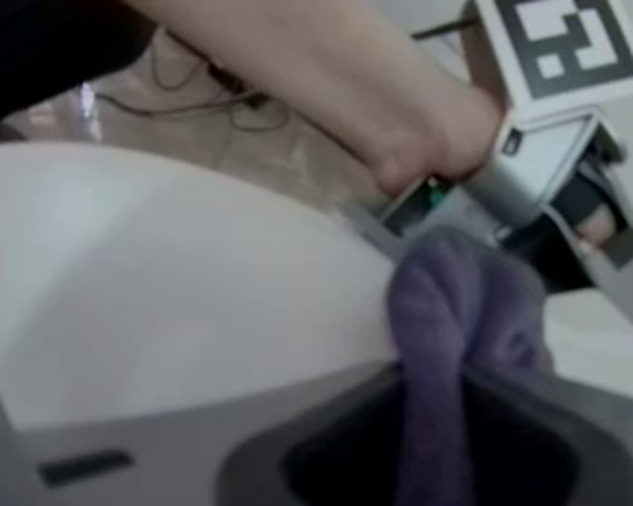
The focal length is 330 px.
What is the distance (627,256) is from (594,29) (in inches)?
4.04

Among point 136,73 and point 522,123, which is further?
point 136,73

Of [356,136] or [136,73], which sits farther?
[136,73]

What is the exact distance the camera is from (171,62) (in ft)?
2.083

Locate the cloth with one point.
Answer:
[457, 308]

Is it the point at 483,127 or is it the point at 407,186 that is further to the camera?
the point at 407,186

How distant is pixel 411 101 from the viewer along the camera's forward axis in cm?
11.8

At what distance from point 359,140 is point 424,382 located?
103 millimetres

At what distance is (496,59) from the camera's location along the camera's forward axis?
0.316 ft

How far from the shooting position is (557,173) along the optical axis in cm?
9.6

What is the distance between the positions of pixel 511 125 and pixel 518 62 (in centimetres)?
2.5

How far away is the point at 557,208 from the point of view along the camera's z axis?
113mm

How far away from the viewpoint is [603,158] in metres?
0.097

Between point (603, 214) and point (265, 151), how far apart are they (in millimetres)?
635

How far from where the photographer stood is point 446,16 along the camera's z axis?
42.6 centimetres

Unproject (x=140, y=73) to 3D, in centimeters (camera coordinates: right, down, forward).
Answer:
(-36.6, -33.2, 60.1)

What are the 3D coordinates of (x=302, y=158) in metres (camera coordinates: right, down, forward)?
(-0.035, -0.197, 0.691)

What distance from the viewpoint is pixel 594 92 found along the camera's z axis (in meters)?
0.082
